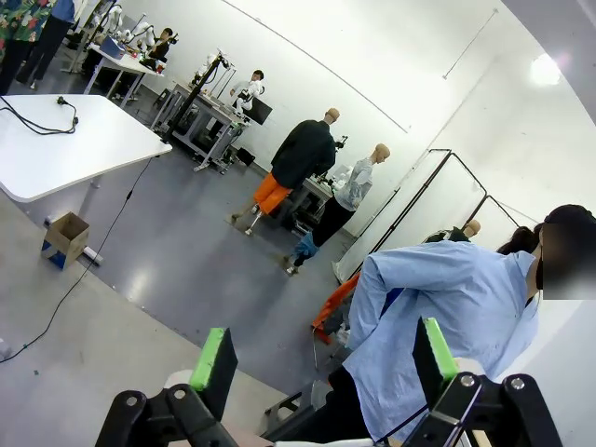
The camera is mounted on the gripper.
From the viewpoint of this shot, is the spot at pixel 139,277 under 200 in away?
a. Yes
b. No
a
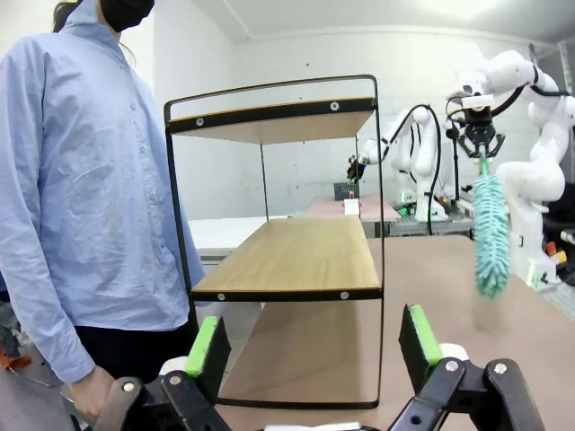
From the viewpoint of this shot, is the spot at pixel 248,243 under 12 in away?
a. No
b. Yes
a
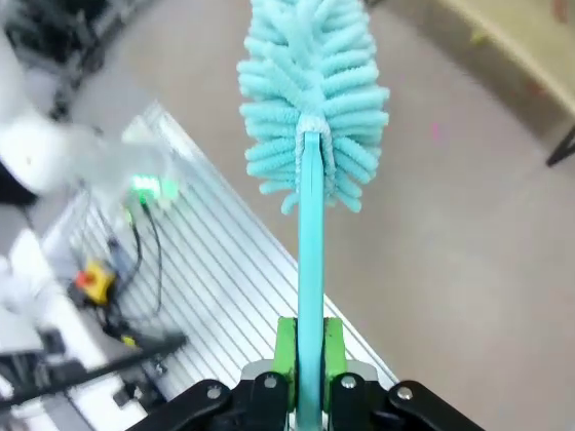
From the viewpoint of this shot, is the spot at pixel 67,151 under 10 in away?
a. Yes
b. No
b
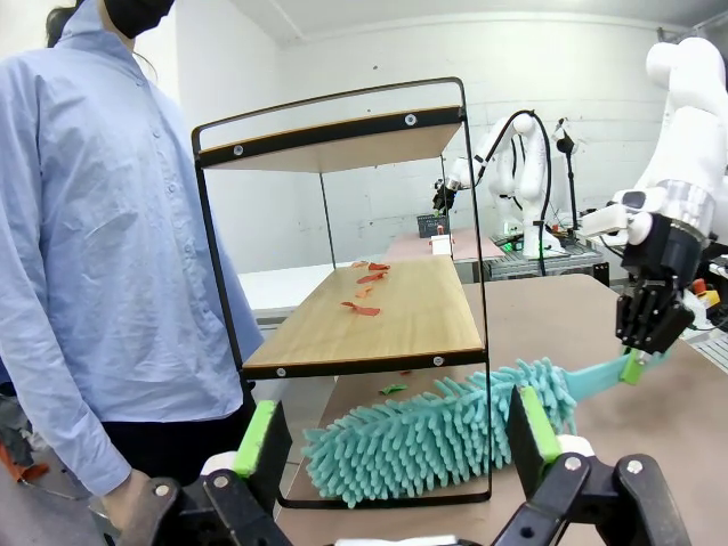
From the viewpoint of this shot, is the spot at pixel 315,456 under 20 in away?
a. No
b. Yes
b
